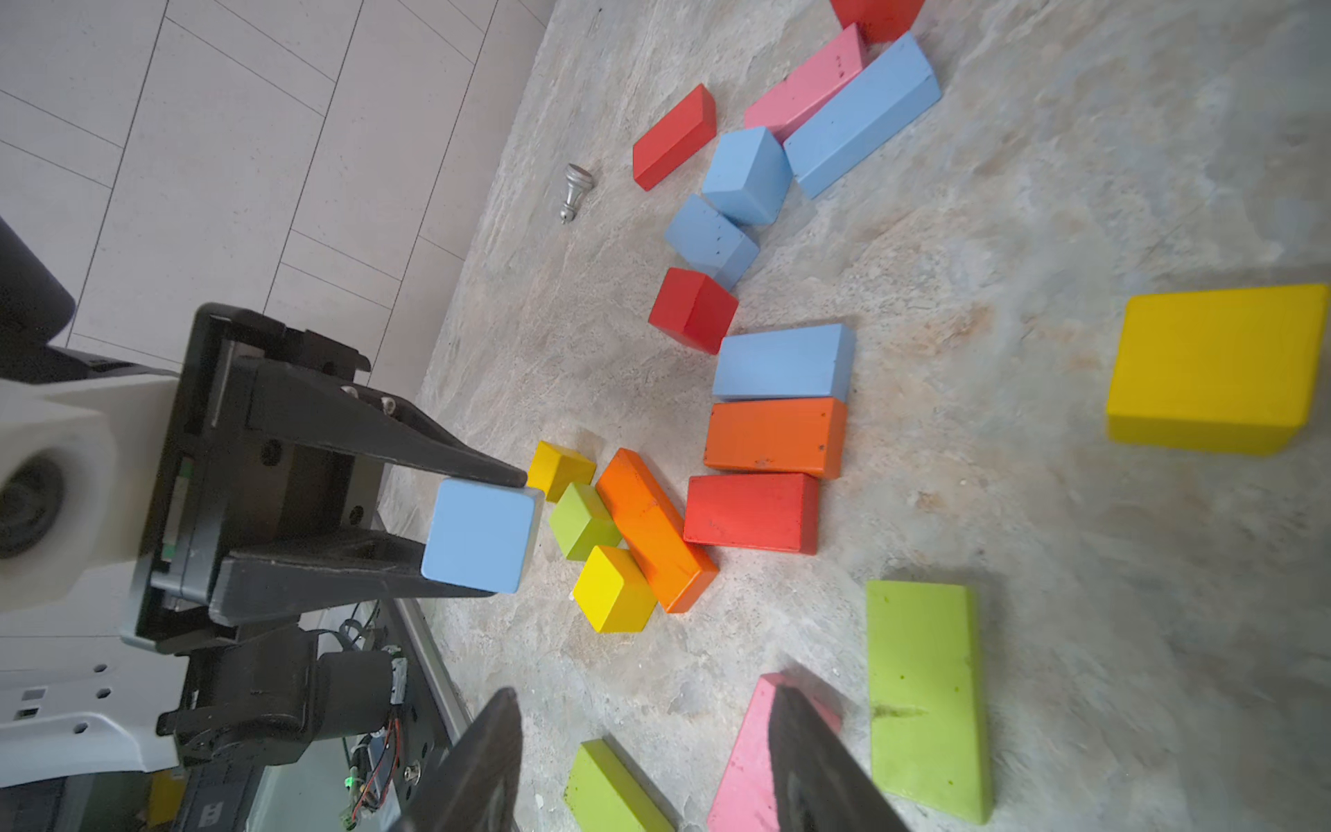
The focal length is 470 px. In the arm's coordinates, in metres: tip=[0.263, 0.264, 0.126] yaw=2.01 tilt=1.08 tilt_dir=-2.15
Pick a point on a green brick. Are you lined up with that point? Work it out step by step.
Green brick: at (926, 686)
Where the gripper would land if lowered straight down: (869, 682)
Error right in the picture ≈ 0.022 m
Error up in the picture ≈ 0.001 m
Picture right, in the arm's axes = (cos(yaw), sin(yaw)) = (cos(2.01), sin(2.01)) = (-0.425, 0.905)
Picture up, in the arm's axes = (-sin(yaw), cos(yaw)) = (-0.905, -0.425)
Move = error right · picture right + error up · picture up = 0.022 · (-0.425, 0.905) + 0.001 · (-0.905, -0.425) = (-0.010, 0.019) m
New position = tip + move = (0.263, 0.264) + (-0.010, 0.019) = (0.253, 0.283) m
Distance to move = √((-0.010)² + 0.019²) = 0.021 m
Lined up (within 0.02 m)? 0.021 ≥ 0.02, so no
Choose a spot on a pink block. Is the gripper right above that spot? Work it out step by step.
Pink block: at (829, 71)
Where the gripper would land if lowered straight down: (869, 682)
Error right in the picture ≈ 0.034 m, after correcting for the viewing angle (in raw pixels, the point is left of the landing spot)
Error up in the picture ≈ 0.253 m
Picture right, in the arm's axes = (cos(yaw), sin(yaw)) = (cos(2.01), sin(2.01)) = (-0.425, 0.905)
Picture up, in the arm's axes = (-sin(yaw), cos(yaw)) = (-0.905, -0.425)
Move = error right · picture right + error up · picture up = 0.034 · (-0.425, 0.905) + 0.253 · (-0.905, -0.425) = (-0.243, -0.077) m
New position = tip + move = (0.263, 0.264) + (-0.243, -0.077) = (0.020, 0.187) m
Distance to move = √((-0.243)² + (-0.077)²) = 0.255 m
Lined up (within 0.02 m)? 0.255 ≥ 0.02, so no
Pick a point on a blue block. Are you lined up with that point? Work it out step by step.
Blue block: at (894, 91)
Where the gripper would land if lowered straight down: (869, 682)
Error right in the picture ≈ 0.056 m
Error up in the picture ≈ 0.217 m
Picture right, in the arm's axes = (cos(yaw), sin(yaw)) = (cos(2.01), sin(2.01)) = (-0.425, 0.905)
Picture up, in the arm's axes = (-sin(yaw), cos(yaw)) = (-0.905, -0.425)
Move = error right · picture right + error up · picture up = 0.056 · (-0.425, 0.905) + 0.217 · (-0.905, -0.425) = (-0.220, -0.042) m
New position = tip + move = (0.263, 0.264) + (-0.220, -0.042) = (0.043, 0.222) m
Distance to move = √((-0.220)² + (-0.042)²) = 0.224 m
Lined up (within 0.02 m)? 0.224 ≥ 0.02, so no
